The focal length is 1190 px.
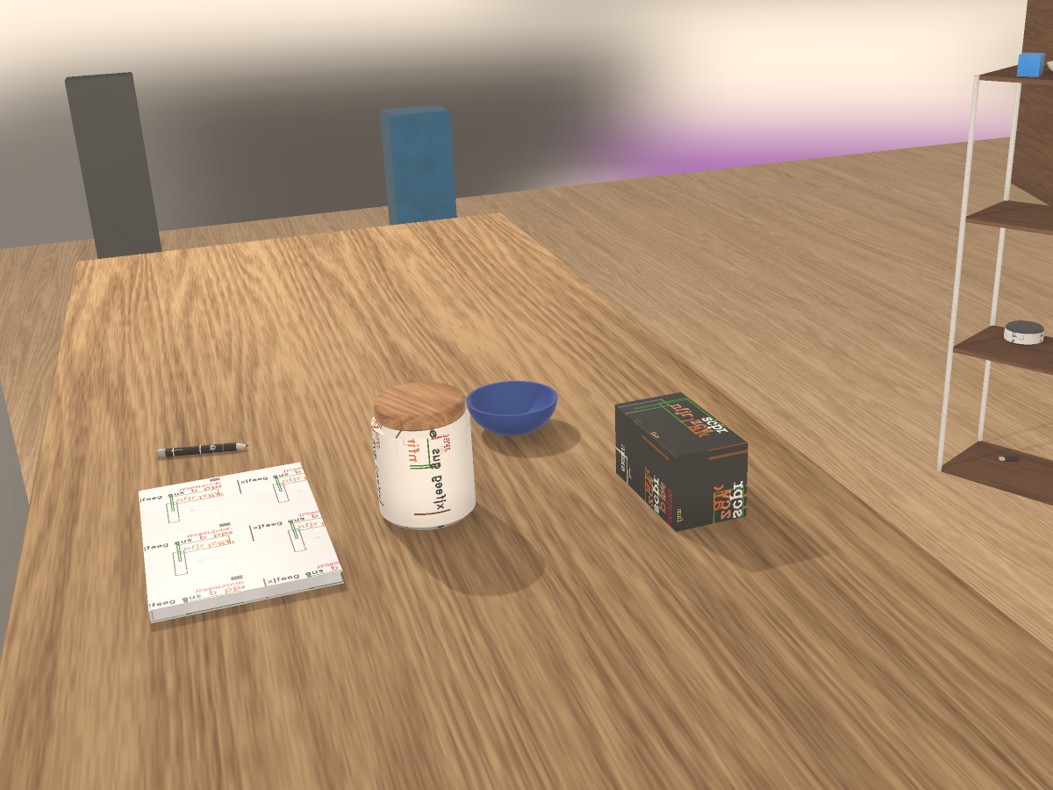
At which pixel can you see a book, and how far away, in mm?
[233, 542], 1034 mm

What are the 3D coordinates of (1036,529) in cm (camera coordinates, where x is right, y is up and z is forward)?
(110.4, -29.1, 257.3)

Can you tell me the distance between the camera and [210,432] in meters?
1.29

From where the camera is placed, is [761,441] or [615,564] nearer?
[615,564]

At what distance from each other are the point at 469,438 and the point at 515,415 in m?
0.15

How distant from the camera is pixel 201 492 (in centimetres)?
112.7

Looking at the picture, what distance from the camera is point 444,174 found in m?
2.99

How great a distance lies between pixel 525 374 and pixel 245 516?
1.436ft

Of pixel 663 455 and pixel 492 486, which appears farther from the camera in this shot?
pixel 492 486

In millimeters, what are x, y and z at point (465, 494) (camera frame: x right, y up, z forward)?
(-55, -89, 1067)

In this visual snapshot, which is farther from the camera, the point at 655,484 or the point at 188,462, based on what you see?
the point at 188,462

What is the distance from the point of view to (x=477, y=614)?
3.063 feet

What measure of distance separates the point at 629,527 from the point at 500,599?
157mm

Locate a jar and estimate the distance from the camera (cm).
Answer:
(423, 456), 103.0 cm

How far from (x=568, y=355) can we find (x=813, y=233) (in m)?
3.67

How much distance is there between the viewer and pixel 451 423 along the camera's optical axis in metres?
1.04

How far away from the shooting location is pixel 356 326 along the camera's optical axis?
1.60 m

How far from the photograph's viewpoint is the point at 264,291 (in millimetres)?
1768

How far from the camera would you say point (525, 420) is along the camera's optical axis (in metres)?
1.21
